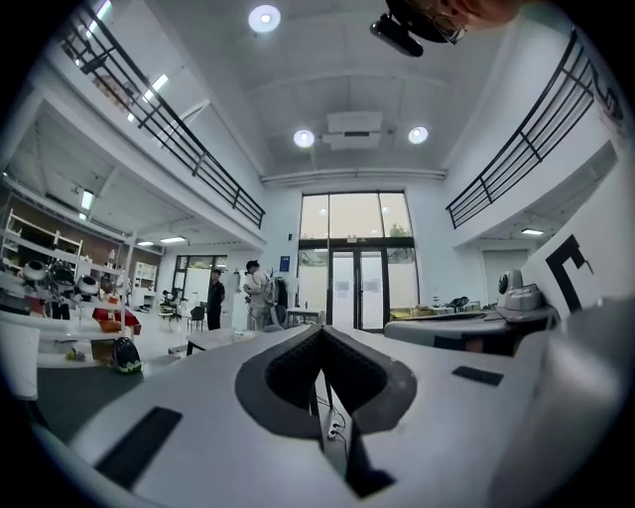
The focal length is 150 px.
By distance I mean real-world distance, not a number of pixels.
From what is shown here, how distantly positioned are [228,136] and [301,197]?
288.5cm

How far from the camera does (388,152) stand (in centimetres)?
424.5

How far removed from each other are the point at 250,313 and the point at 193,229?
3188mm

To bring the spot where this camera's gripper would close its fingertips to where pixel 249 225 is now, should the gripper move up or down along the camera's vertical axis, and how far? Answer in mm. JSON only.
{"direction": "up", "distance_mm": 727}

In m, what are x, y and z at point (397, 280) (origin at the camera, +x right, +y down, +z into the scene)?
(2.266, 0.855, 4.066)

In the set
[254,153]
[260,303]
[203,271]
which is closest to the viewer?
[260,303]

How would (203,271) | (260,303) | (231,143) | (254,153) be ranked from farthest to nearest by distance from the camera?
(203,271) → (254,153) → (231,143) → (260,303)

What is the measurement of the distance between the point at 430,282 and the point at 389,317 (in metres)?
1.518

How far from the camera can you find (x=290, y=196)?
16.281ft

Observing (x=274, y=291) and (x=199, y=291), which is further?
(x=199, y=291)

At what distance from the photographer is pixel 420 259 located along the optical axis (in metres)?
3.857

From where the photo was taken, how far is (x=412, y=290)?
3918 millimetres

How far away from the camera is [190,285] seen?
14.587 feet

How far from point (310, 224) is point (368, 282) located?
2580 millimetres

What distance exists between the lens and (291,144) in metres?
4.344

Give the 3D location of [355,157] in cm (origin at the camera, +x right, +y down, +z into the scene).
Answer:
(121.5, -321.6, 455.3)

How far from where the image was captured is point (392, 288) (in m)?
4.022

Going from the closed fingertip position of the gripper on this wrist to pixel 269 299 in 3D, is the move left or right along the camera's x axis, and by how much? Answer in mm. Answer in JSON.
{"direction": "left", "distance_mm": 798}

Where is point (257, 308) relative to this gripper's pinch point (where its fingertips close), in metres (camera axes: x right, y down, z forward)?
(-0.976, 0.828, 2.024)

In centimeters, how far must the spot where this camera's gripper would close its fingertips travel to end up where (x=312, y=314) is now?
322.6

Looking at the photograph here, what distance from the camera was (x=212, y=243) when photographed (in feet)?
15.217

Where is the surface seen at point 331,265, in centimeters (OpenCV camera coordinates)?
(35.5, 42.8, 446.6)

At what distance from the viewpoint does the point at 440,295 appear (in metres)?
3.451

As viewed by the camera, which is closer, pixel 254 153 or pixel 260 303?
pixel 260 303

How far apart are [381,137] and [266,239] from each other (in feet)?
15.844

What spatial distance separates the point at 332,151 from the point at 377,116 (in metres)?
1.793

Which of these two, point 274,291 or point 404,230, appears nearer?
point 274,291
